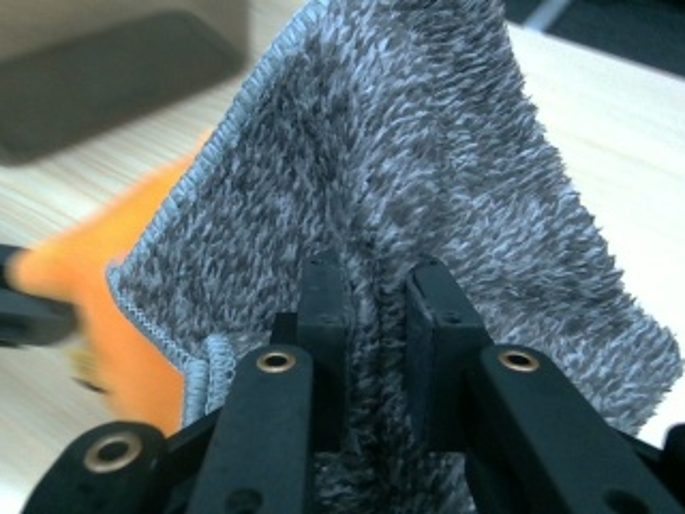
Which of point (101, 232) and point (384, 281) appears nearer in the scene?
point (384, 281)

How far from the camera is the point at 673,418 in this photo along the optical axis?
226 mm

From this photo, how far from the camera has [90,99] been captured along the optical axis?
28.8cm

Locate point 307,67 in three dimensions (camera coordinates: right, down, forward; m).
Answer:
(-0.007, -0.038, 0.094)

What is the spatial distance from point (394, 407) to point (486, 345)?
2.6 cm

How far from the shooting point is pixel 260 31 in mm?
394

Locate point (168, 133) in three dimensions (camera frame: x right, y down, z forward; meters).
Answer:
(-0.119, -0.084, 0.314)

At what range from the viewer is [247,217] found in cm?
10.1

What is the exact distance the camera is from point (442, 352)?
0.08 metres

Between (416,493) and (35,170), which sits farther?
(35,170)

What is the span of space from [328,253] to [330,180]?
15 millimetres

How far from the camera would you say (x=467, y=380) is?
75mm

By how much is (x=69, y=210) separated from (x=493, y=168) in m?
0.25

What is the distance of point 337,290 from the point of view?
86 mm

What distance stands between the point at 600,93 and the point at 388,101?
1.173ft

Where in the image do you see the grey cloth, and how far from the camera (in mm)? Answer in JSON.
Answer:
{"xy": [431, 161], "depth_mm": 98}

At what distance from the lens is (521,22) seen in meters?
1.60

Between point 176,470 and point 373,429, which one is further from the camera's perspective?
point 373,429
